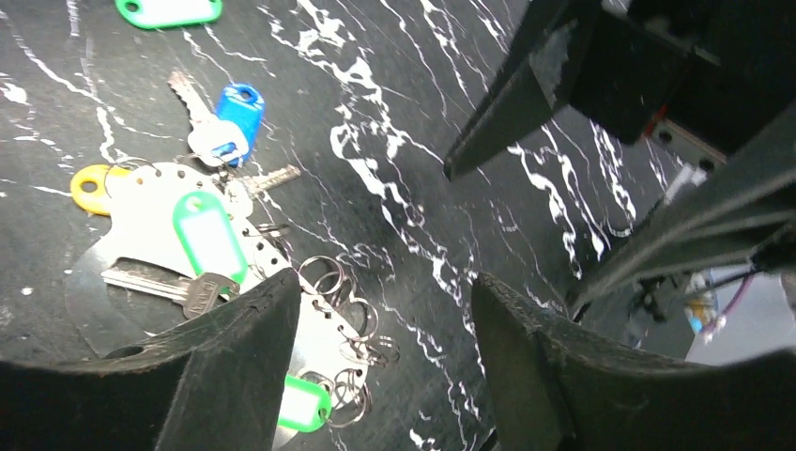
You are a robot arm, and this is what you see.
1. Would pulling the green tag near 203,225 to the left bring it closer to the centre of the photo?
no
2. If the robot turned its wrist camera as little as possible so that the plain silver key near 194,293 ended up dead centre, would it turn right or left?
left
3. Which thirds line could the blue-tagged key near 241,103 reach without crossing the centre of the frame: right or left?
left
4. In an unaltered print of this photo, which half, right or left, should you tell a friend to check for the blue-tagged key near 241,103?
left
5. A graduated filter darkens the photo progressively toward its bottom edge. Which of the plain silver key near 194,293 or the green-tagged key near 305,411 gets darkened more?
the green-tagged key
